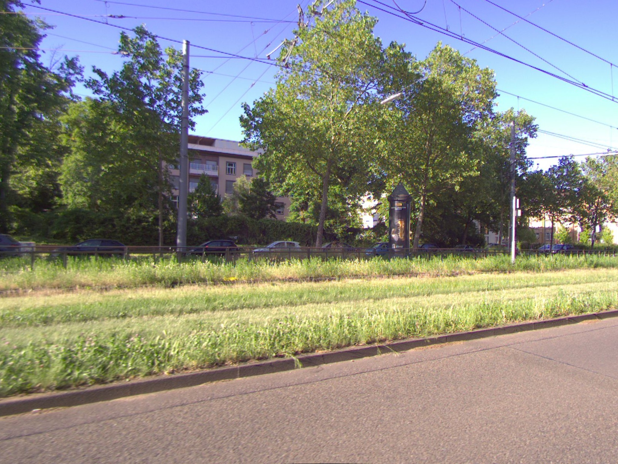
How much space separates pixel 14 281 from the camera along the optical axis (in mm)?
8841

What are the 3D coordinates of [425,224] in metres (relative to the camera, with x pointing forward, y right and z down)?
(43.59, 13.61, -0.86)

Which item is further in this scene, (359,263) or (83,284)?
(359,263)

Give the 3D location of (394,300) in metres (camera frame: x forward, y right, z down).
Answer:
(7.87, 1.79, 1.38)

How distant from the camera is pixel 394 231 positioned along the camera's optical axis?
83.5 ft

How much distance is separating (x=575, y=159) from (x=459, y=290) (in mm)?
36797

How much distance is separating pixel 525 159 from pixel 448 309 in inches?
1425

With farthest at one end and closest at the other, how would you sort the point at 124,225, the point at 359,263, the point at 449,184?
the point at 124,225
the point at 449,184
the point at 359,263

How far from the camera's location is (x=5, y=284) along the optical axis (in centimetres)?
876

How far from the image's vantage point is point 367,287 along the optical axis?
931 centimetres

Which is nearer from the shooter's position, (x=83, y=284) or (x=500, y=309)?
(x=500, y=309)

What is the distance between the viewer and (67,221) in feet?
107

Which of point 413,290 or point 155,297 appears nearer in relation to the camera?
point 155,297

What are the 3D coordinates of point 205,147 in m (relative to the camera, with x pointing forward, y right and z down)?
(72.69, -19.33, -15.13)

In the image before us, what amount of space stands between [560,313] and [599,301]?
175cm

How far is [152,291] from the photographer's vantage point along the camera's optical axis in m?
8.82

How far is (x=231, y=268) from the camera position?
38.2 ft

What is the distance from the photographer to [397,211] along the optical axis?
25.5 m

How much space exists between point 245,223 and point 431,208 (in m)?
20.7

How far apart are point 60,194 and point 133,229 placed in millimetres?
29763

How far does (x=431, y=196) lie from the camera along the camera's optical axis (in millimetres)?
40970

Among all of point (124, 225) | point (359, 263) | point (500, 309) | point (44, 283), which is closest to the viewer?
point (500, 309)

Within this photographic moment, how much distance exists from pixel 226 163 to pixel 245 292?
71095mm
